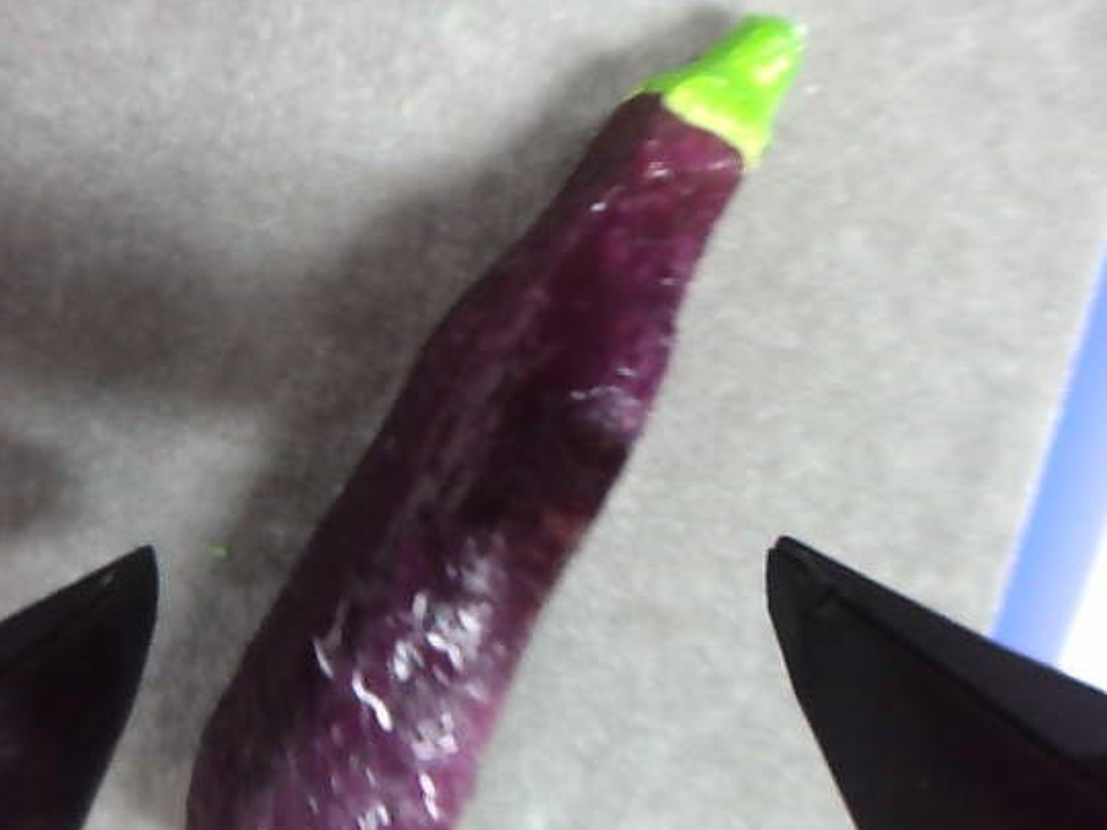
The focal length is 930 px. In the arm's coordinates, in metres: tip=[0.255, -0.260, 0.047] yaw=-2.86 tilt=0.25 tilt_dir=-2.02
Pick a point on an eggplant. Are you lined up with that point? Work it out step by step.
Eggplant: at (343, 740)
Spot straight below the gripper: (465, 573)
Gap right in the image ≈ -0.018 m
Gap up in the image ≈ -0.021 m
Image right, in the arm's axes = (cos(yaw), sin(yaw)) = (cos(-2.86), sin(-2.86)) = (-0.961, -0.278)
Image up, in the arm's axes = (-sin(yaw), cos(yaw)) = (0.278, -0.961)
Move = gap right × image right + gap up × image up = -0.018 × (-0.961, -0.278) + (-0.021) × (0.278, -0.961) = (0.011, 0.025) m
New position = tip + move = (0.255, -0.260) + (0.011, 0.025) = (0.266, -0.235) m
Length of the move = √(0.011² + 0.025²) = 0.027 m
Lined up (within 0.02 m)? 0.027 ≥ 0.02, so no
